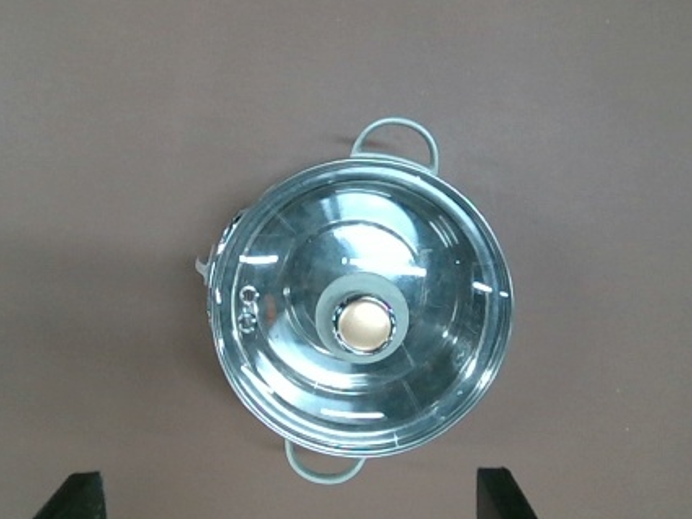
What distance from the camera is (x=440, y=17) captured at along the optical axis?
2.002 feet

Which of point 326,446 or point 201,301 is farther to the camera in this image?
point 201,301

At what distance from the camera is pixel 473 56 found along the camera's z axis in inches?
24.21

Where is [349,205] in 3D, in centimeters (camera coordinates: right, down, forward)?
(0.3, -5.0, 58.2)

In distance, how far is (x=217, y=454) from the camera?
647mm

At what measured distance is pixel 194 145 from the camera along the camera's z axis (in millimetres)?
614

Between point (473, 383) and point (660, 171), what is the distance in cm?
30.6

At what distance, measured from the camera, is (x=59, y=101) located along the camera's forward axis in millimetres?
605

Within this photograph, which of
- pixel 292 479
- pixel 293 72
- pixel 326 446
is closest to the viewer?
pixel 326 446

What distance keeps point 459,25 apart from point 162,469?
538 millimetres

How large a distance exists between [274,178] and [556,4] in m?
0.323

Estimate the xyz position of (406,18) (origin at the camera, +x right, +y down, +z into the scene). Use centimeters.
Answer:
(5.8, -23.4, 60.9)

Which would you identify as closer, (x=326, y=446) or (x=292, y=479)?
(x=326, y=446)

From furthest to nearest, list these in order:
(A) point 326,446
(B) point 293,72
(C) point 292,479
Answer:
(C) point 292,479 > (B) point 293,72 > (A) point 326,446

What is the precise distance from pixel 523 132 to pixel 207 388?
40.7 centimetres

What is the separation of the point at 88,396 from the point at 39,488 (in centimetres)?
11.3

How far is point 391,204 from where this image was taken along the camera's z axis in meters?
0.577

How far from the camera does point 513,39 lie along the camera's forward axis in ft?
2.017

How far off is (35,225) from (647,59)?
628 millimetres

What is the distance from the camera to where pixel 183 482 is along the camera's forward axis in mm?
649

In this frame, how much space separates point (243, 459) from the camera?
0.649 metres

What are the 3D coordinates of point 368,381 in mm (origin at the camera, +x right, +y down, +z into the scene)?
(20, 111, 578)

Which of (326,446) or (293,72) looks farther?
(293,72)
